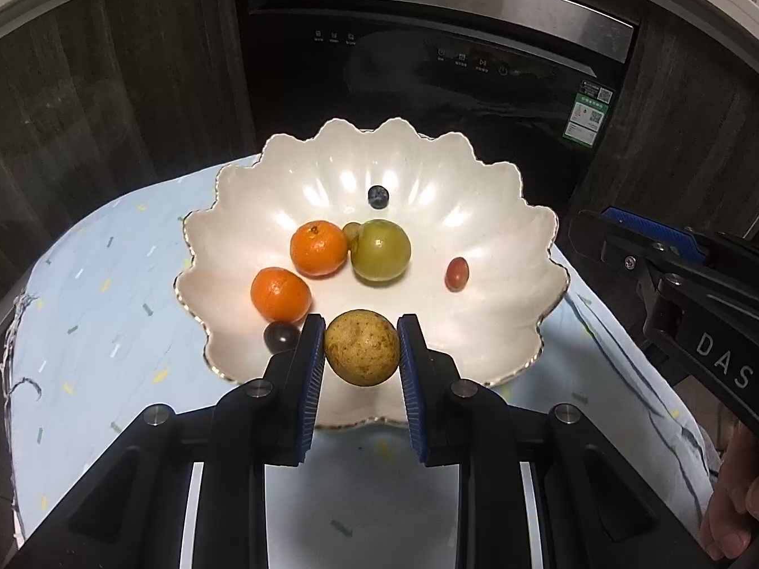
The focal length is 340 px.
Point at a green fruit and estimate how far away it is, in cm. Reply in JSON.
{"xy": [381, 248], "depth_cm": 25.0}
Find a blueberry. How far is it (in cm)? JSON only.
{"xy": [378, 197], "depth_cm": 32.5}
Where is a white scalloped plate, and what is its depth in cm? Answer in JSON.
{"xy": [456, 205], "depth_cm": 31.2}
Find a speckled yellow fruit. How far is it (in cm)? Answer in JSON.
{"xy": [359, 339], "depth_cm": 10.6}
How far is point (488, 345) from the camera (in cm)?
21.7
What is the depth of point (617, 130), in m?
0.320
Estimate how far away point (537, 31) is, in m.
0.303
